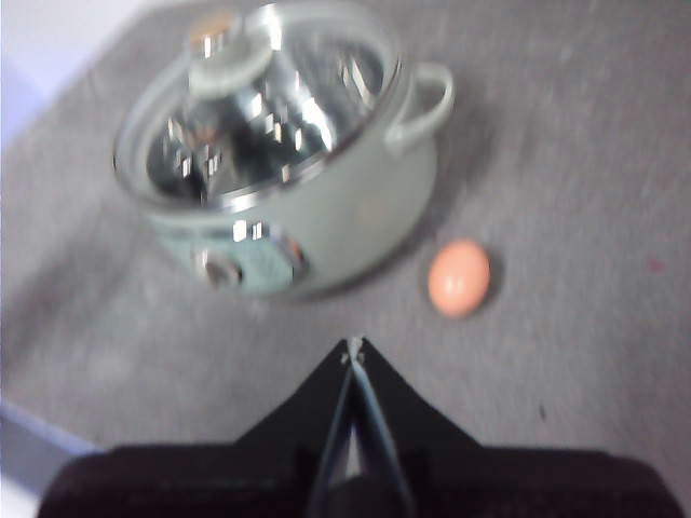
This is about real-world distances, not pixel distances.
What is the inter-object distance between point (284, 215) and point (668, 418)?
0.260 metres

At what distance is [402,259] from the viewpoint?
41.1 centimetres

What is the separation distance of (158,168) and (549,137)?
0.340 metres

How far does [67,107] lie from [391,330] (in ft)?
2.396

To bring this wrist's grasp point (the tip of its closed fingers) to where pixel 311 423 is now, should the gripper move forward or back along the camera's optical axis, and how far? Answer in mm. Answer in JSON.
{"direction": "back", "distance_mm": 48}

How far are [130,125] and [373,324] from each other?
0.885ft

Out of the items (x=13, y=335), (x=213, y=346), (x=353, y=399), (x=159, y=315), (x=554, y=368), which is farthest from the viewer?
(x=13, y=335)

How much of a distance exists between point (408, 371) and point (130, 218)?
394 millimetres

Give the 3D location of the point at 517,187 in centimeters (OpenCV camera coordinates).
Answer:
(13.9, -5.9, 41.3)

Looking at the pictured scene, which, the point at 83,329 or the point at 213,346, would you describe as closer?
the point at 213,346

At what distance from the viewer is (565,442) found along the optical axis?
29.4 centimetres

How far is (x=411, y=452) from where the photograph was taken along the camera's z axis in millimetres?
72

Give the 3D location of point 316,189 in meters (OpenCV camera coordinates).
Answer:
(-0.024, -0.044, 0.311)

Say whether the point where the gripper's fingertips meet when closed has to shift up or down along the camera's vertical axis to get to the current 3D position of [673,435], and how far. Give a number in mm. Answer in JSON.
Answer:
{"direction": "down", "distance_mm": 76}

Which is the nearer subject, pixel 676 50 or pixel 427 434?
pixel 427 434

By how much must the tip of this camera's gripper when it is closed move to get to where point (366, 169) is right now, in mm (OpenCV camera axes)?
(8, -84, 191)

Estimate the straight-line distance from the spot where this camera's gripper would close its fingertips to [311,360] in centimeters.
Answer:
25.8

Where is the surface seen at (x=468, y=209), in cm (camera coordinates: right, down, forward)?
(9.8, -4.1, 41.7)

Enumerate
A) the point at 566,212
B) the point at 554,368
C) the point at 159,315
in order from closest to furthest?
the point at 554,368 < the point at 566,212 < the point at 159,315

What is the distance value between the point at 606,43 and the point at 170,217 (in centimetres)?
43.8

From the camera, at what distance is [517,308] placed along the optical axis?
0.353 meters

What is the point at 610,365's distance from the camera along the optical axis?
31.0 centimetres

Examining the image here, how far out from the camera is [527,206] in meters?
0.399

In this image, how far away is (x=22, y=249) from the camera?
60.5 cm

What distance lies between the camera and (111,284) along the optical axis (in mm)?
514

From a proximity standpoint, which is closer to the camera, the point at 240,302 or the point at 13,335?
the point at 240,302

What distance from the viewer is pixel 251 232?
321mm
